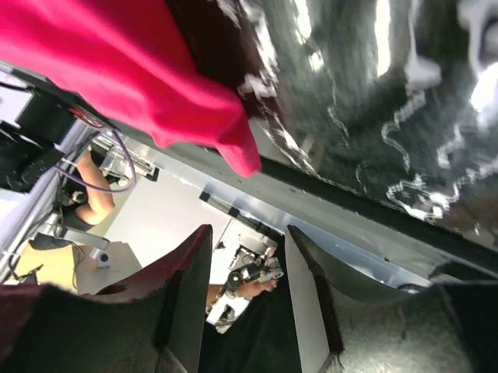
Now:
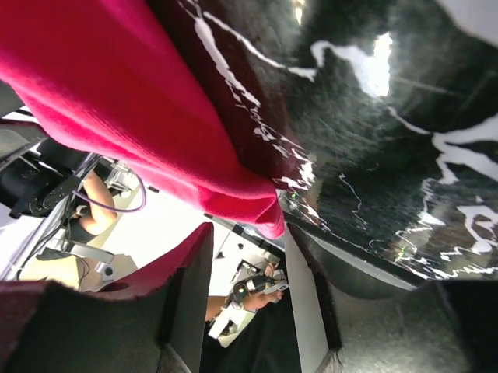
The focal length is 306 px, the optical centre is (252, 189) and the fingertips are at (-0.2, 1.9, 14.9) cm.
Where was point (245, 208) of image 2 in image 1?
[205, 122]
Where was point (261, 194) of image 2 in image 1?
[222, 101]
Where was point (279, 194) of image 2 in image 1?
[251, 121]
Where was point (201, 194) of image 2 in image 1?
[151, 105]
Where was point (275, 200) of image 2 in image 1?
[241, 114]
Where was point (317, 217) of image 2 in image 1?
[296, 149]
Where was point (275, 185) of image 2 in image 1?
[242, 101]
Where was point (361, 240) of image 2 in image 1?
[347, 172]
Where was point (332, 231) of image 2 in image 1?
[316, 172]
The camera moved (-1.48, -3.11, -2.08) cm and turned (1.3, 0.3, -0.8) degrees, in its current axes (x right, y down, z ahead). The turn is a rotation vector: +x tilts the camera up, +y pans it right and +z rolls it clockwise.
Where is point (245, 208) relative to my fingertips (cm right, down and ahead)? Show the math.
Match in image 1: (205, 122)
Lens distortion: small
Without the rotation = (205, 122) rotated by (-1.3, -0.3, 0.8) degrees = (204, 129)
Parallax in y = 129 - 208 = -79 px
Pixels from centre = 129 - 189 = -60 px
Depth = (focal length × move down - pixels from centre × move ahead) / parallax = (306 × (-3.11) - (-60) × (-2.08)) / (-79) = (-951.66 - 124.8) / (-79) = -1076.46 / (-79) = 13.6 cm
Right of the camera = (x - centre x) × depth / focal length = (245 - 252) × 13.6 / 306 = -0.3 cm
Down from the camera = (y - centre y) × depth / focal length = (208 - 189) × 13.6 / 306 = 0.8 cm
Offset = (right, down, depth) - fingertips = (-0.3, 0.8, 13.6) - (-0.2, 1.9, 14.9) = (-0.1, -1.1, -1.3) cm
Is that point where the fingertips would close? maybe
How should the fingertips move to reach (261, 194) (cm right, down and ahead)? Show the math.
Match in image 1: (222, 101)
Lens distortion: small
Without the rotation = (222, 101) rotated by (-1.3, -0.3, 0.8) degrees = (222, 108)
Parallax in y = 108 - 194 = -86 px
Pixels from centre = 108 - 189 = -81 px
Depth = (focal length × move down - pixels from centre × move ahead) / parallax = (306 × (-3.11) - (-81) × (-2.08)) / (-86) = (-951.66 - 168.48) / (-86) = -1120.14 / (-86) = 13.0 cm
Right of the camera = (x - centre x) × depth / focal length = (261 - 252) × 13.0 / 306 = 0.4 cm
Down from the camera = (y - centre y) × depth / focal length = (194 - 189) × 13.0 / 306 = 0.2 cm
Offset = (right, down, depth) - fingertips = (0.4, 0.2, 13.0) - (-0.2, 1.9, 14.9) = (0.6, -1.7, -1.9) cm
Is that point where the fingertips would close? no
